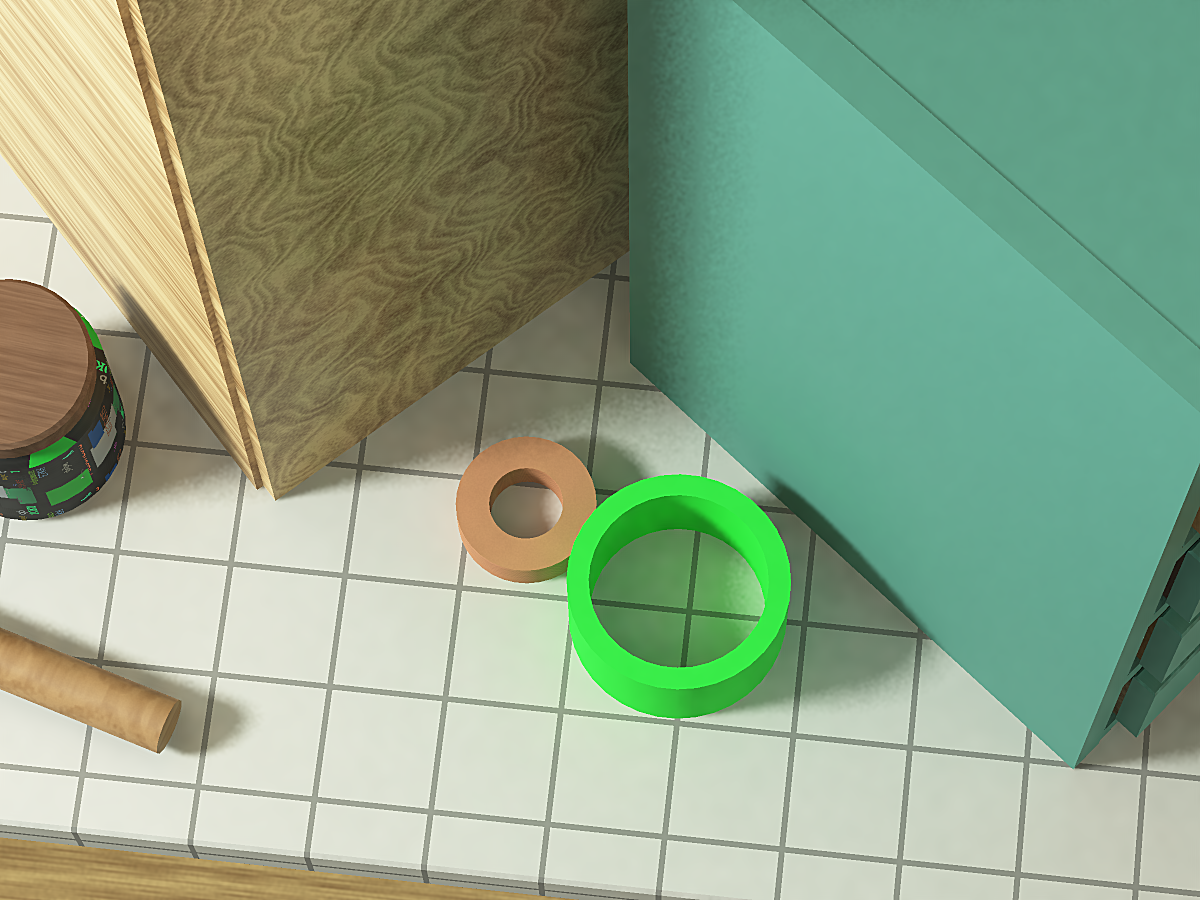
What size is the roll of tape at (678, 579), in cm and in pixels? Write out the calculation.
Real span ≈ 10.3 cm
Edge pixels: (663, 716), (690, 475)
Span in pixels = √((690 − 663)² + (716 − 475)²) = 243 px
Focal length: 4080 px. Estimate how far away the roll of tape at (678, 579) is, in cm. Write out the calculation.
Distance = focal length × real span ÷ span in pixels = 4080 × 10.3 ÷ 243 = 172.9 cm
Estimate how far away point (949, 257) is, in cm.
138.7
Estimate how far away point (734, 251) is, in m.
1.567
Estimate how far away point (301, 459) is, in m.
1.762
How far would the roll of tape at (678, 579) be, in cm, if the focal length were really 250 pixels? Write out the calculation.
Distance = focal length × real span ÷ span in pixels = 250 × 10.3 ÷ 243 = 10.6 cm
